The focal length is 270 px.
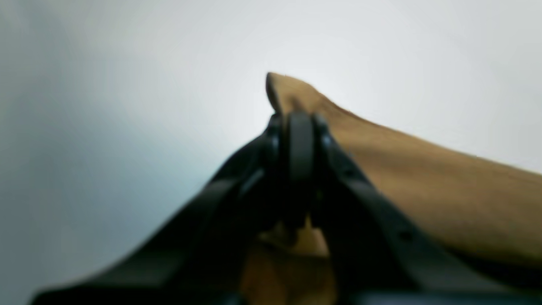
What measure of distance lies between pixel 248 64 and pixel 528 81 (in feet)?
0.921

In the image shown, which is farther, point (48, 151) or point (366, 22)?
point (366, 22)

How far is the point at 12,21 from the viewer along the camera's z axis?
0.213m

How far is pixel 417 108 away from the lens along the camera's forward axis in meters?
0.225

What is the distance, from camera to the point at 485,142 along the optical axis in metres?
0.220

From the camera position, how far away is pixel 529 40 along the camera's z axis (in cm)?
27.7

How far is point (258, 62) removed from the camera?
0.225 meters

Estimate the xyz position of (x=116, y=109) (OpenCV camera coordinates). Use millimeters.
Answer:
(-108, -31, 198)

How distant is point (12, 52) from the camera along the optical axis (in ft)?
0.672

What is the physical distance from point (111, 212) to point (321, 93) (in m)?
0.170

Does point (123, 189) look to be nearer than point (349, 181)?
No

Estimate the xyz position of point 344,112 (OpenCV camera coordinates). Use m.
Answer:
(0.059, -0.032, 0.213)

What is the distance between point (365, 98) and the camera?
8.78 inches

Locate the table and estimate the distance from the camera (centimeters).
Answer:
[116,65], 21.0 centimeters

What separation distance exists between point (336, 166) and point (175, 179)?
128 millimetres

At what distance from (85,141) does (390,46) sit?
26.0 cm

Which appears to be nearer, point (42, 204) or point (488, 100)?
point (42, 204)

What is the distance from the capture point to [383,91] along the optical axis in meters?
0.228
